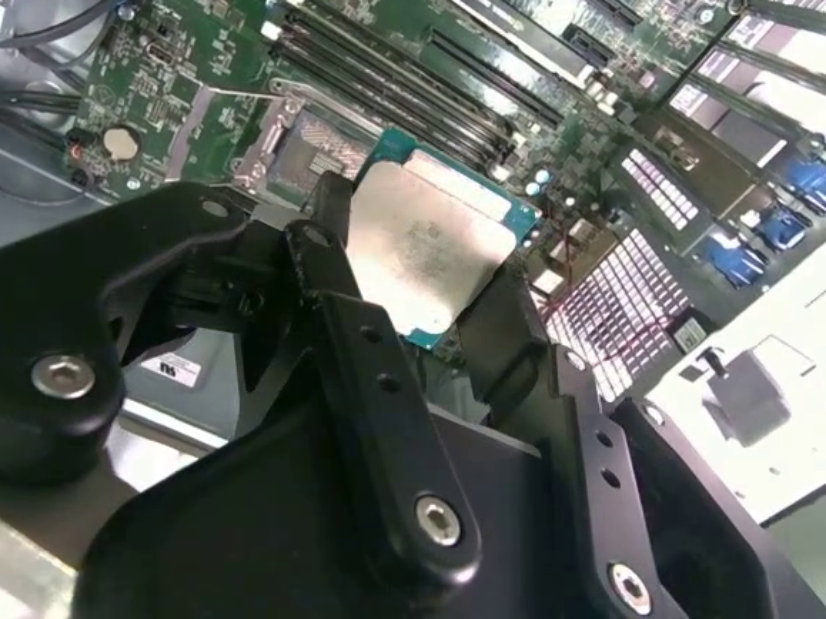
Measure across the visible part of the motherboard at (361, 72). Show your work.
Real span ~ 33.6 cm
Opposite edges: (92, 72), (686, 72)
Span in the image = 686 - 92 = 594 px
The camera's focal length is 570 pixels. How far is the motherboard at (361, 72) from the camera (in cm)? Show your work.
Depth = focal length * real span / span in the image = 570 * 33.6 / 594 = 32.2 cm
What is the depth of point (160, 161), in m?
0.35
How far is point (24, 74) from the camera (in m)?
0.34
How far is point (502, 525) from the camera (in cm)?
7.4
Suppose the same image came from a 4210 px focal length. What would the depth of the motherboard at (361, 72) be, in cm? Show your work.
Depth = focal length * real span / span in the image = 4210 * 33.6 / 594 = 238.1 cm
